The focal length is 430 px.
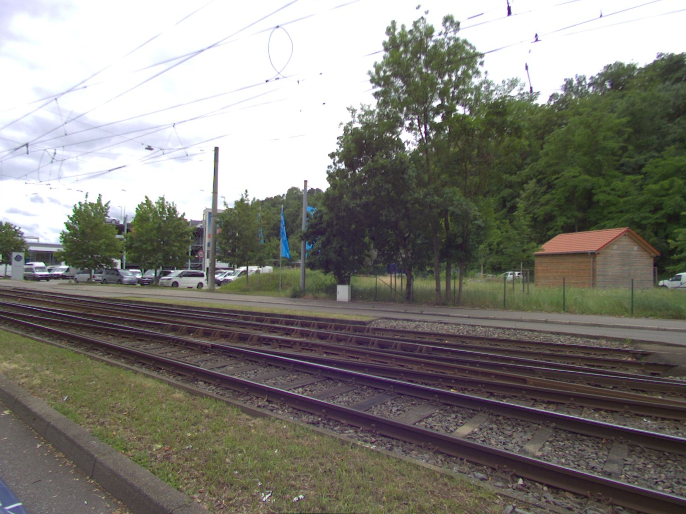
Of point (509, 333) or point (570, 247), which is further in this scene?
point (570, 247)

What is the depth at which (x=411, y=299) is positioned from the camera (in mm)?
24450

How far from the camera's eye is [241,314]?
15617 millimetres

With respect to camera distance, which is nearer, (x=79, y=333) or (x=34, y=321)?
(x=79, y=333)

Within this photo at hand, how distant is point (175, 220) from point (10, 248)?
114 ft

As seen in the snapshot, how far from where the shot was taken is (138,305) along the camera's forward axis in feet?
62.0

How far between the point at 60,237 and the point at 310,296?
106ft

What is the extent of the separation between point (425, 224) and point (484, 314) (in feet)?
21.8

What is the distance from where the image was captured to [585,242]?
33703mm

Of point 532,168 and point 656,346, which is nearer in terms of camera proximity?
point 656,346

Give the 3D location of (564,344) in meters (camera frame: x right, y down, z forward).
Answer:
(5.36, 2.07, 10.74)

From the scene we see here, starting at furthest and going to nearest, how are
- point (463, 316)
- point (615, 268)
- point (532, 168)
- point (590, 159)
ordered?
point (532, 168), point (590, 159), point (615, 268), point (463, 316)

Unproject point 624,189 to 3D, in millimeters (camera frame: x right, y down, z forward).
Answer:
(29915, -6953, 47538)

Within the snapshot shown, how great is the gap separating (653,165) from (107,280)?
6210 centimetres

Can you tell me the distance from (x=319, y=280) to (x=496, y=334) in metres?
25.8

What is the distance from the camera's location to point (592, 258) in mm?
31973

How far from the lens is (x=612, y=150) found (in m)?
53.2

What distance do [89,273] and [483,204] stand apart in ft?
133

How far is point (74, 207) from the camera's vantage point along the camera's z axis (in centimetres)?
4481

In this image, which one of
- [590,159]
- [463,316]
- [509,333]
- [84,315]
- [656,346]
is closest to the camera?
[656,346]

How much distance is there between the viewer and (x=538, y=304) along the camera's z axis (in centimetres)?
2153

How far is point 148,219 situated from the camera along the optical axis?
37.7m

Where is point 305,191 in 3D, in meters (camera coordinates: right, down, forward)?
(-2.60, -4.30, 28.72)
